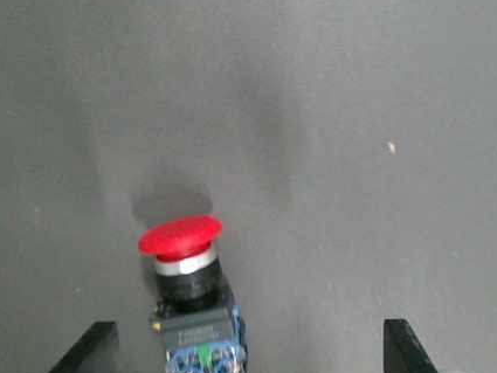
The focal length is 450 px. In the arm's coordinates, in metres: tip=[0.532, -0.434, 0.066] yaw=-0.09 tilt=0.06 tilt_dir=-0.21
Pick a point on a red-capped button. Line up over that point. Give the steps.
Red-capped button: at (192, 297)
Where the gripper would land: (254, 284)
Error right in the picture ≈ -0.028 m
Error up in the picture ≈ 0.005 m (measured in the arm's xy plane; from this camera angle, the point appears below the landing spot)
Picture right, in the arm's axes = (cos(yaw), sin(yaw)) = (cos(-0.09), sin(-0.09)) = (0.996, -0.090)
Picture up, in the arm's axes = (-sin(yaw), cos(yaw)) = (0.090, 0.996)
Move = error right * picture right + error up * picture up = -0.028 * (0.996, -0.090) + 0.005 * (0.090, 0.996) = (-0.027, 0.007) m
Target = tip + move = (0.532, -0.434) + (-0.027, 0.007) = (0.505, -0.427) m
Distance to move = sqrt((-0.027)^2 + 0.007^2) = 0.028 m
Lined up before moving (within 0.02 m)? 0.028 >= 0.02, so no
